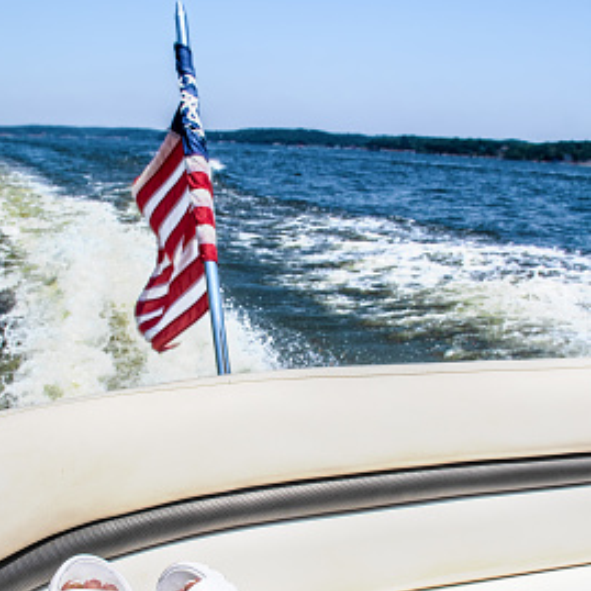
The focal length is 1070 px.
Query: How distant is the american flag at pixel (179, 220) from the flagpole at pixel (207, 264)? Use cm. A rough figure will do.
Result: About 12 cm apart.
Query: How distant is the spot at pixel (326, 578) from the spot at pixel (154, 480)? Use cm. A rough figure will do.
Result: About 24 cm apart.
Query: How distant is the spot at pixel (262, 559) from the spot at pixel (214, 416)? Use cm. A rough figure will do.
Result: About 16 cm apart.
Query: Please report the distance between the lens and the flagpole. Use cm. A rough figure will do.
Result: Looks like 161 cm.
Query: Less than 170 cm from the camera: is that where the spot at pixel (214, 416) is? Reply YES or NO.
Result: YES
Query: What's the z-distance of the american flag from the camera? Use cm. A rough figure will do.
Result: I'd estimate 170 cm.
Query: Is it more than 50 cm from the camera to the spot at pixel (154, 480)? Reply YES or NO.
Result: YES
